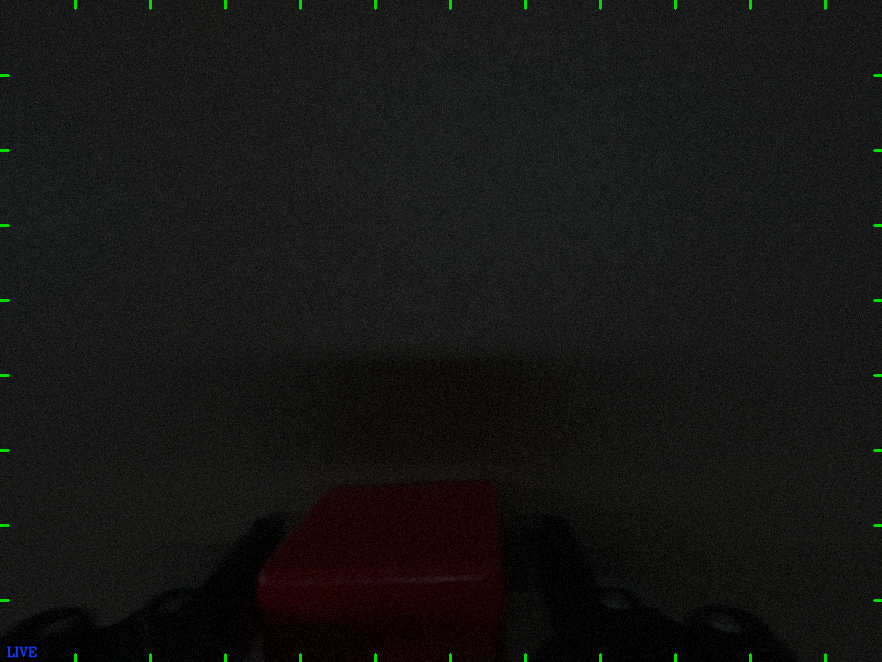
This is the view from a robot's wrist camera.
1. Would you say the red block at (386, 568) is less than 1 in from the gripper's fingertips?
nope
